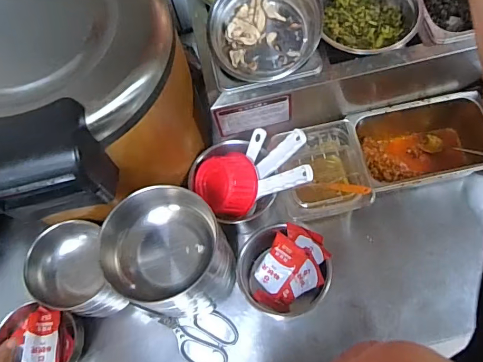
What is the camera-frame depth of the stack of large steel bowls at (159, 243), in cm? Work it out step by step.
Opposite edges: (100, 254), (234, 254)
Physical span parallel to the image plane ≈ 21.4 cm
Span in pixels = 234 - 100 = 134 px
Focal length ≈ 420 px
Depth = focal length × physical span / span in pixels = 420 × 21.4 / 134 = 67.1 cm
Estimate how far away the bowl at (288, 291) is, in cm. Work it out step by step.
Opposite edges: (236, 270), (331, 270)
Physical span parallel to the image plane ≈ 16.8 cm
Span in pixels = 331 - 236 = 95 px
Depth = focal length × physical span / span in pixels = 420 × 16.8 / 95 = 74.3 cm
